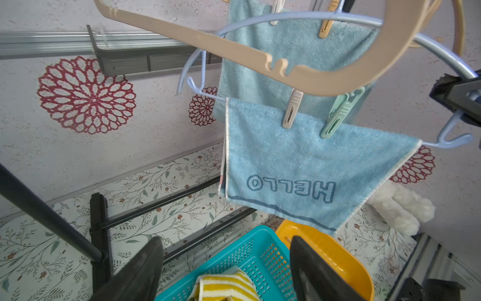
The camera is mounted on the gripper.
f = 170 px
In end-effector coordinates, the vertical delta from the gripper's pointing axis to the plain blue towel at pixel [301, 46] is 10.6 cm up.
In end-effector coordinates, the vertical delta from the gripper's pointing axis to the beige clothespin at pixel [291, 109] is 2.5 cm up.
In end-effector coordinates, the vertical delta from the gripper's pointing axis to the mint clothespin at pixel [338, 115] is 2.4 cm up.
Centering the tool tip on the HELLO towel at pixel [299, 162] calls for a sideways translation of 12.8 cm to the right.
Measured against the claw, the mint clothespin at pixel [338, 115] lies right.
The side of the gripper that the plain blue towel at pixel [301, 46] is on is the right.
The forward distance from the fingertips along the approach axis to the HELLO towel at pixel [299, 162] is 19.9 cm.
The sideways correction needed to align the end effector with the beige clothespin at pixel [291, 109] is 9.2 cm to the right.
